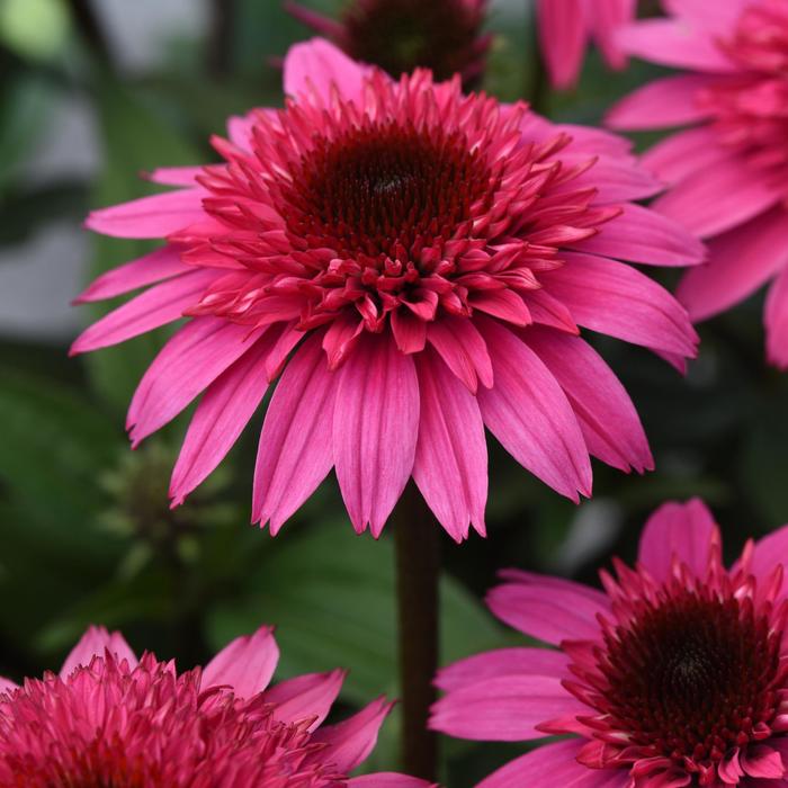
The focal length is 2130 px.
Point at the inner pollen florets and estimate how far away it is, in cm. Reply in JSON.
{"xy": [385, 191], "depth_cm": 30.8}
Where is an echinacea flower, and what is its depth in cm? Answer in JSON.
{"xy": [396, 293], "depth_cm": 30.3}
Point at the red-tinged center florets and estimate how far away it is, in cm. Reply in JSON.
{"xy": [387, 213], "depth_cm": 30.7}
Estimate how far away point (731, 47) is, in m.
0.387
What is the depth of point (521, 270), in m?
0.298
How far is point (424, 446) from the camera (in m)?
0.291
